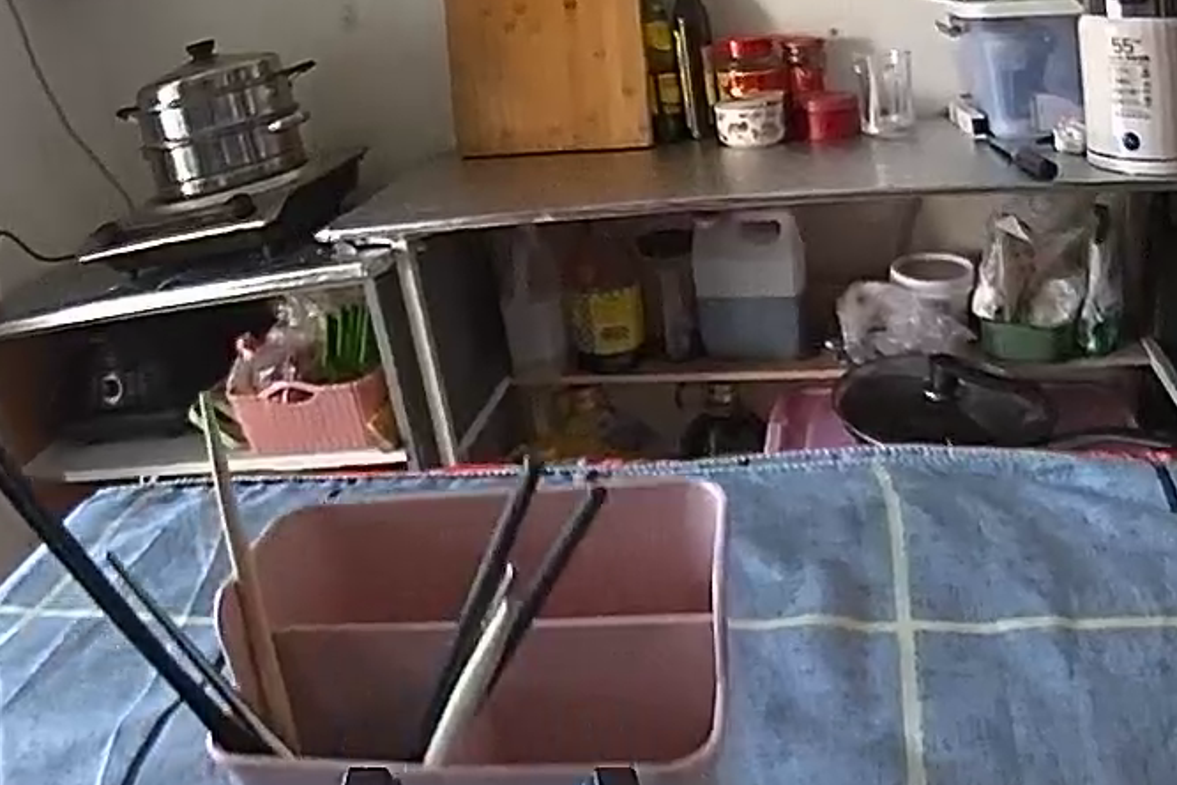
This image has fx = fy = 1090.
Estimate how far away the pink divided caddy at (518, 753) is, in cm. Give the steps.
Physical size ~ 14.3 cm
Opposite edges: (228, 777), (723, 737)
Apparent size = sqrt((723 - 228)**2 + (777 - 737)**2) = 497 px
Distance = focal length * physical size / apparent size = 1090 * 14.3 / 497 = 31.4 cm
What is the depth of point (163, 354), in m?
1.611
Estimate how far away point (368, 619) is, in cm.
36.6
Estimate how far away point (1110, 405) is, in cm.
134.6
